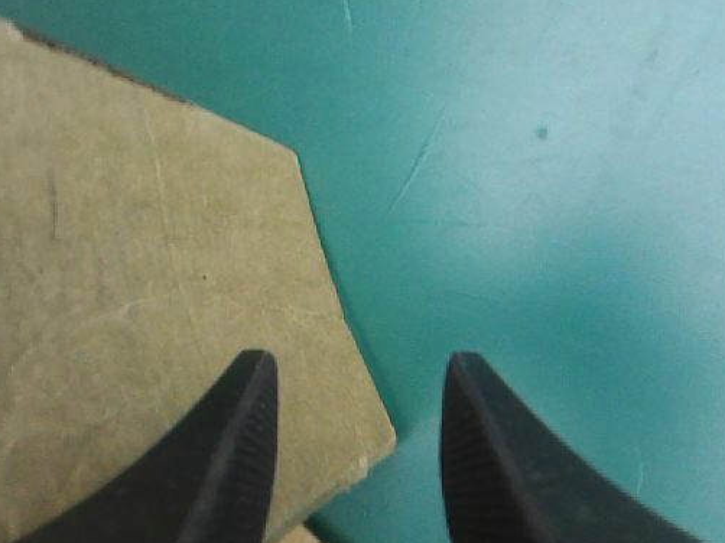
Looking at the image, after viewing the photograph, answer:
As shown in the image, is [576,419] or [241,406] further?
[576,419]

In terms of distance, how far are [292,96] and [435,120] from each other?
0.052 metres

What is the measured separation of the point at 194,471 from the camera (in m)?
0.083

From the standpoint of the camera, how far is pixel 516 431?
3.71 inches

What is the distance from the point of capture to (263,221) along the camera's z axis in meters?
0.208

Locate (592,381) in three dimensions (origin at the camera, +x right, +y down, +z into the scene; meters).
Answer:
(0.068, 0.032, 0.216)

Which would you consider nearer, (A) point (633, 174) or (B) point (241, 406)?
(B) point (241, 406)

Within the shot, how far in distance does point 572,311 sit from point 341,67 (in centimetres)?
10.9

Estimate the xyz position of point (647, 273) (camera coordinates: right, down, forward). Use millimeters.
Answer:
(82, 0, 210)

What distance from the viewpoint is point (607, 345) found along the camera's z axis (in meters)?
0.214

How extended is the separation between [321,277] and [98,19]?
0.445 feet

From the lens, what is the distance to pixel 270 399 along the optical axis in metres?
0.113

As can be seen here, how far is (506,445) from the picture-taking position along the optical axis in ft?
0.297

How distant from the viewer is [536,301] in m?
0.220

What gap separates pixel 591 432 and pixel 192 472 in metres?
0.162

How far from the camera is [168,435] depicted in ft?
0.300

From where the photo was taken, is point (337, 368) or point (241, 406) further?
point (337, 368)

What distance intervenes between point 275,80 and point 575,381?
14.0cm

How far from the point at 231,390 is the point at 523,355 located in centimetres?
13.8

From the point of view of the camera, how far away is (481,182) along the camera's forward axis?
0.735 ft

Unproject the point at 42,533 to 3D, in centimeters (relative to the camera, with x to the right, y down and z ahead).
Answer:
(-3.0, 2.5, 7.0)
